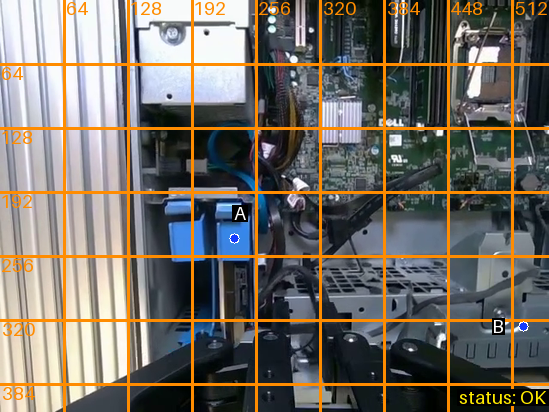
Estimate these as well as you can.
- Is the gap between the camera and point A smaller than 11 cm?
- no
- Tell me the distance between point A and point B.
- Looks like 26.6 cm.
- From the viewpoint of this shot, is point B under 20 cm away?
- no
